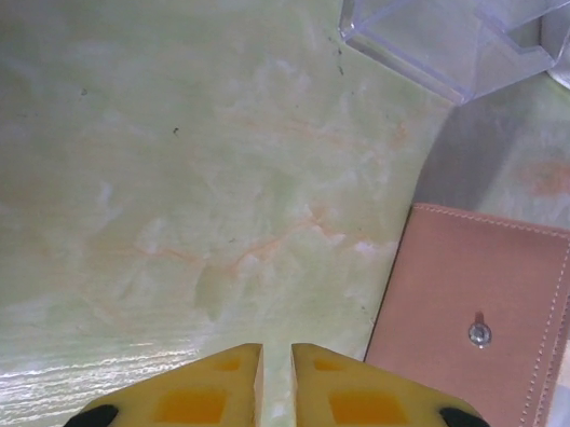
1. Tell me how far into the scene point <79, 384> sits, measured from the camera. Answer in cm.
I'd say 12.3 cm.
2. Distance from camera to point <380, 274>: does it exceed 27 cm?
Nope.
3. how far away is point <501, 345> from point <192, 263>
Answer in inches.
~4.9 in
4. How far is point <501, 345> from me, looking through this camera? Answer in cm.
That's 17.0 cm.
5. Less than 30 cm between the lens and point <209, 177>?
Yep.
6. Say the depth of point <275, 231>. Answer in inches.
The depth is 6.5 in.
